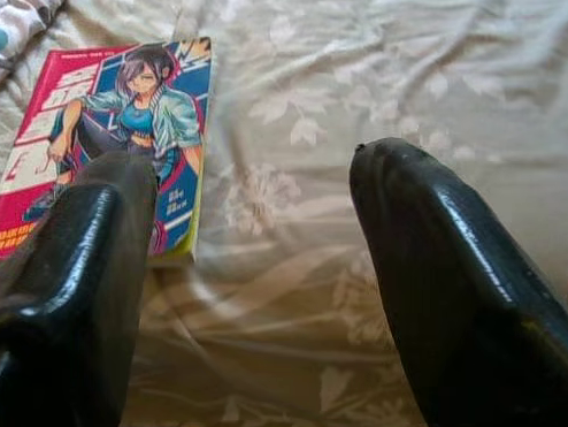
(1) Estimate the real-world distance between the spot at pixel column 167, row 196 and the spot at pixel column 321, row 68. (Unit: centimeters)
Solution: 20.1cm
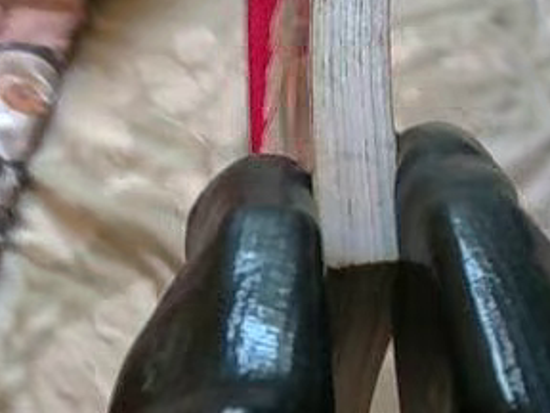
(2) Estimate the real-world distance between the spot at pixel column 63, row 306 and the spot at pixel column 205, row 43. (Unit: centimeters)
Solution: 19.5cm
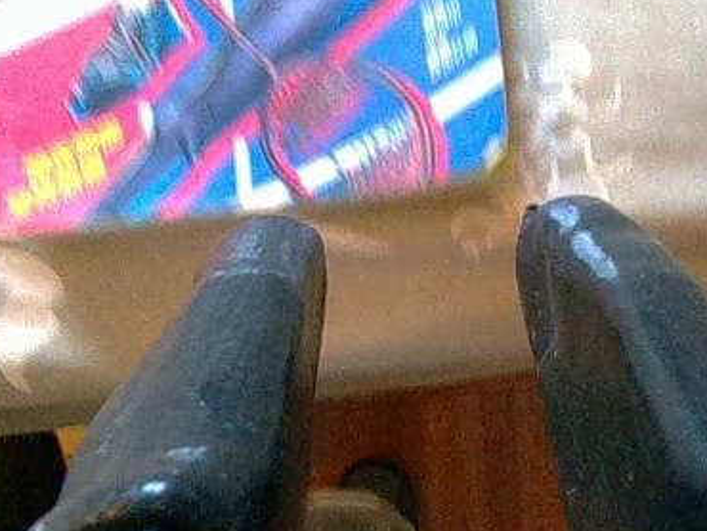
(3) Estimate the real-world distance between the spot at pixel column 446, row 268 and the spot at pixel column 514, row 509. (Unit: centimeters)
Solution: 67.3cm
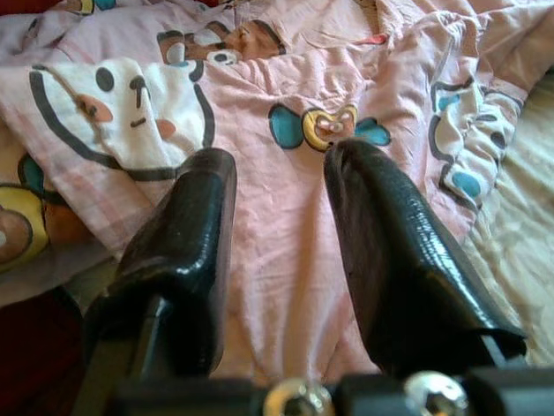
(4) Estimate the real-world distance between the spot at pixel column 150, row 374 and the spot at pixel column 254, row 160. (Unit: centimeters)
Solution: 29.6cm
